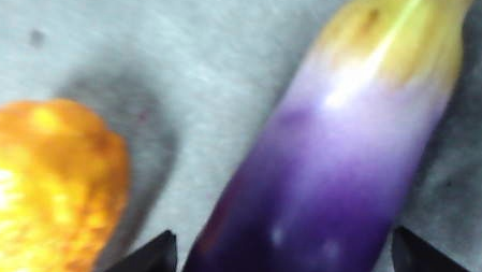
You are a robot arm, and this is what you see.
**Question:** the eggplant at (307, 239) or the corn cob closer to fingers
Tell me briefly.
**Answer:** closer: the eggplant

